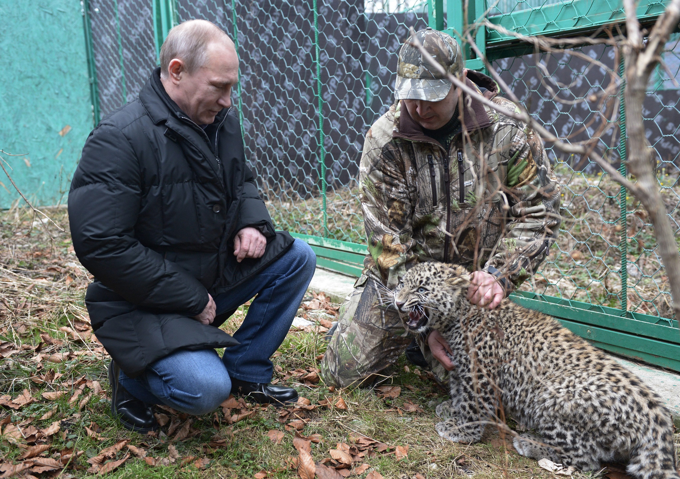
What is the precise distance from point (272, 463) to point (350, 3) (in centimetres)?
586

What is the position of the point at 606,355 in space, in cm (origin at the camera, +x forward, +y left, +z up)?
(271, -134, -58)

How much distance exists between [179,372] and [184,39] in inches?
62.8

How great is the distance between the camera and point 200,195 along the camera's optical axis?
269cm

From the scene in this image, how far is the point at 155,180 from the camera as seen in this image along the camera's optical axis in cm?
259

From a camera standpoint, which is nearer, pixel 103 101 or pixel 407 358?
pixel 407 358

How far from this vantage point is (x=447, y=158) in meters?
3.22

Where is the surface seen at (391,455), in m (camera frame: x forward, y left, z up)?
(2.69, -0.26, -1.08)

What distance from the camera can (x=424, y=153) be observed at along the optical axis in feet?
10.7

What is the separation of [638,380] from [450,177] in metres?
1.47

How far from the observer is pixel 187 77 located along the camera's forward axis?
2670 mm

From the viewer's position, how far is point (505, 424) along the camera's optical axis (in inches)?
74.4

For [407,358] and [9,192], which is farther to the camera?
[9,192]

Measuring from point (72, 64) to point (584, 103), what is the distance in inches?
314

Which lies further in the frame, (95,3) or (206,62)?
(95,3)

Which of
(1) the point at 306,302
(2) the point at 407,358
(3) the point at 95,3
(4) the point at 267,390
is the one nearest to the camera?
(4) the point at 267,390

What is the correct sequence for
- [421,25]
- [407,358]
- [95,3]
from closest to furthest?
[407,358], [421,25], [95,3]

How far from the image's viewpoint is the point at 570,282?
497cm

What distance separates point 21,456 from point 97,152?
4.77ft

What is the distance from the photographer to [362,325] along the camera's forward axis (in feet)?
11.0

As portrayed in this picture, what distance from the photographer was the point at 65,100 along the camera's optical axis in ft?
29.5

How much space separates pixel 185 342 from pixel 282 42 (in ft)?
18.4

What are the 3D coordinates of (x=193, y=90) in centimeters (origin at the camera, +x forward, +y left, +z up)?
(267, 73, 74)
